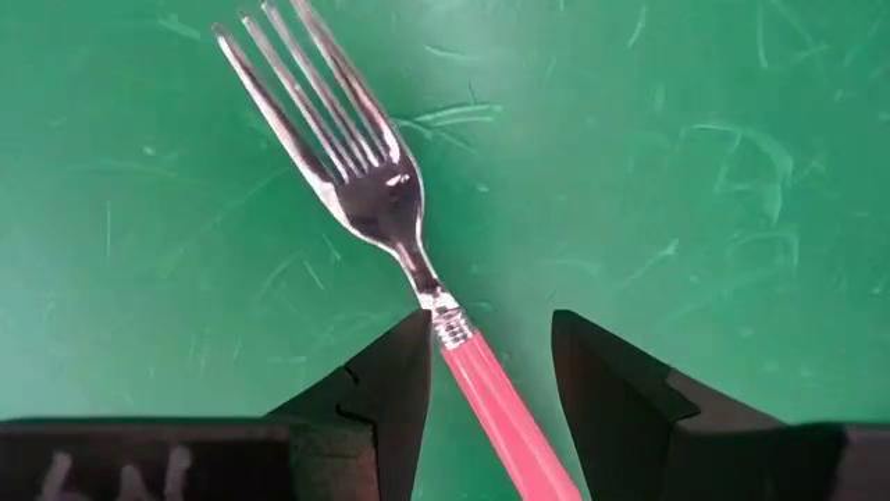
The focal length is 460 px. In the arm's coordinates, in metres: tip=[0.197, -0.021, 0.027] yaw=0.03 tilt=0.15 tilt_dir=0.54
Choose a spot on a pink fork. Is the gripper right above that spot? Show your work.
Pink fork: at (397, 244)
Spot straight below the gripper: (471, 277)
Gap right in the picture ≈ -0.023 m
Gap up in the picture ≈ 0.016 m
Picture right, in the arm's axes = (cos(yaw), sin(yaw)) = (cos(0.03), sin(0.03)) = (1.000, 0.030)
Picture up, in the arm's axes = (-sin(yaw), cos(yaw)) = (-0.030, 1.000)
Move = gap right × picture right + gap up × picture up = -0.023 × (1.000, 0.030) + 0.016 × (-0.030, 1.000) = (-0.023, 0.015) m
New position = tip + move = (0.197, -0.021) + (-0.023, 0.015) = (0.174, -0.006) m
Length of the move = √((-0.023)² + 0.015²) = 0.027 m
Lined up (within 0.02 m)? 0.027 ≥ 0.02, so no
